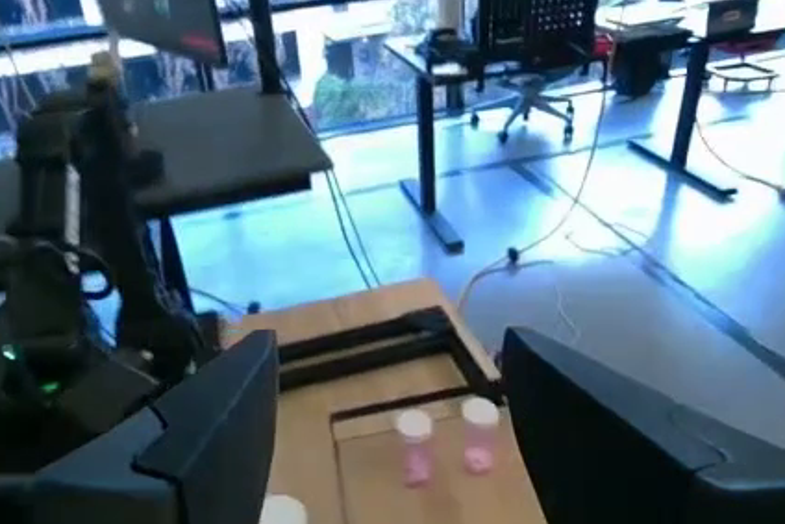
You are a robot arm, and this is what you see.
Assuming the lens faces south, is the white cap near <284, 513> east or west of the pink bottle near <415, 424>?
east
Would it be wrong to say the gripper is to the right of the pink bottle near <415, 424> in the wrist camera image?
yes
